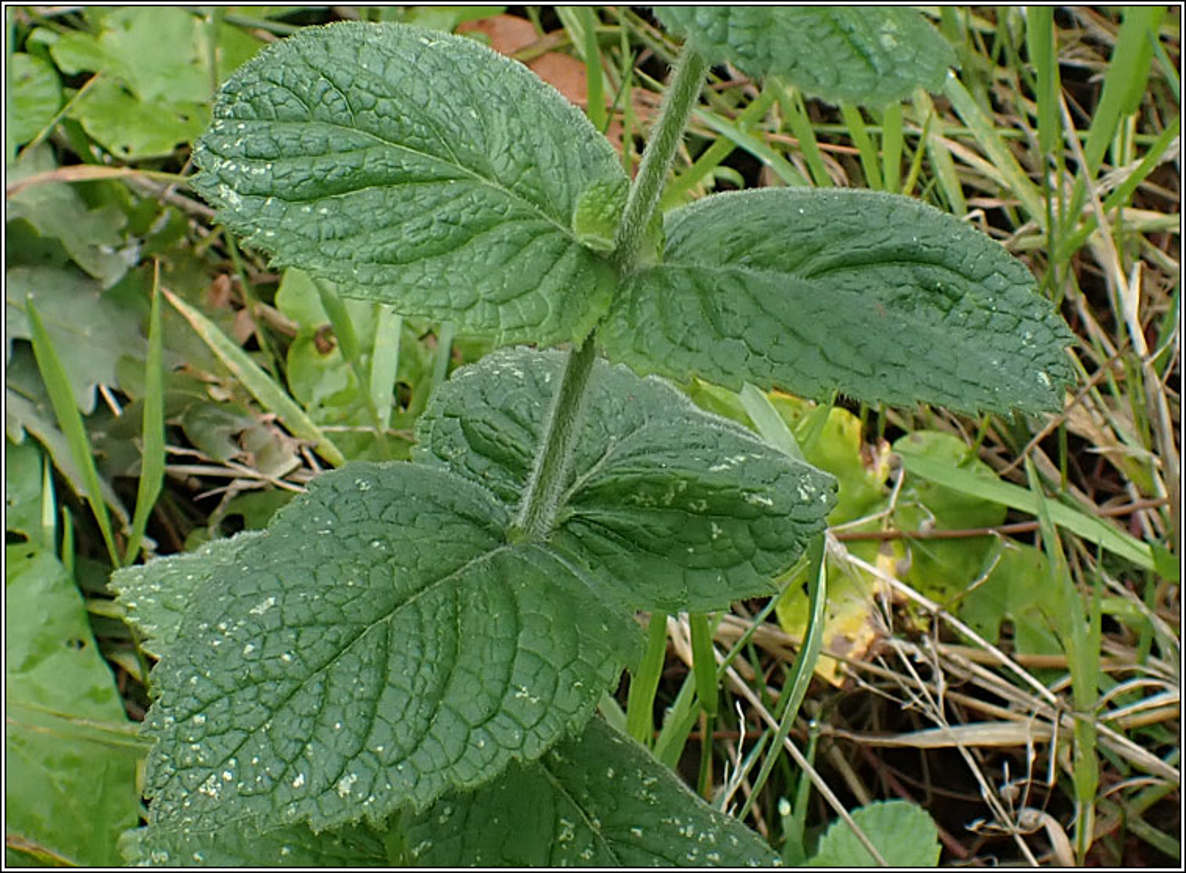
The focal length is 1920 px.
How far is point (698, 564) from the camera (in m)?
0.215
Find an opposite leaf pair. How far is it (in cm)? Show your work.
Pixel: (546, 232)
Opposite edges: (215, 125), (1072, 376)
Size in pixels = √((1072 - 215)² + (376 - 125)²) = 893 px
Physical size ≈ 9.0 cm
Depth = focal length × physical size / size in pixels = 1920 × 9.0 / 893 = 19.4 cm
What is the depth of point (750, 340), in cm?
18.8
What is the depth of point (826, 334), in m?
0.190
